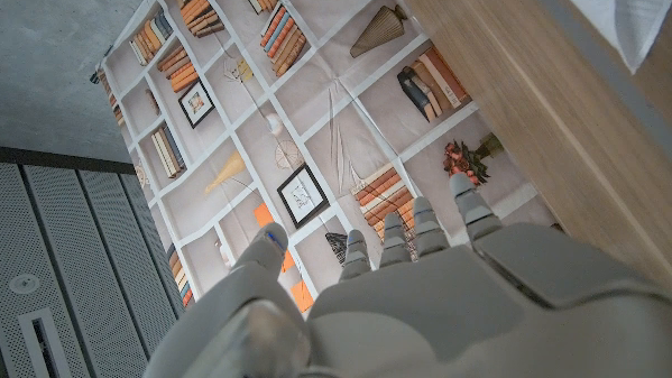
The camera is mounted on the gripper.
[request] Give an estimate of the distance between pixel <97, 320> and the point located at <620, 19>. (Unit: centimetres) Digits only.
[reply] 160.6
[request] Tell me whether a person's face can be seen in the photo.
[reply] No, there is no person's face in view.
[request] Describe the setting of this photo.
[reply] It is an indoor space with a bookshelf-print backdrop, dark perforated panels and a light wood surface.
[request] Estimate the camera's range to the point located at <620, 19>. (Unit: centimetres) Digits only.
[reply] 20.0
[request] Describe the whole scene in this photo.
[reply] A pale grey robotic hand with jointed fingers reaches in from the bottom of a tilted view. Behind it is a printed backdrop showing white shelves with books, framed pictures and decorations. A light wood surface is on the right, and dark perforated panels are on the left.
